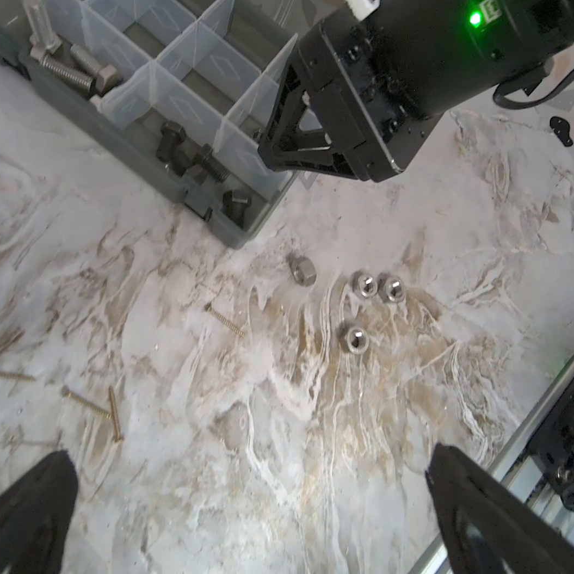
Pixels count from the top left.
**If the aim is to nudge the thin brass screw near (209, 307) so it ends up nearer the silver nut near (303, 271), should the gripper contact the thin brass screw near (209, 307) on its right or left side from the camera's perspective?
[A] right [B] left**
B

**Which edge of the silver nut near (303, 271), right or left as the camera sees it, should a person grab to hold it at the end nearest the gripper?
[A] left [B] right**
A

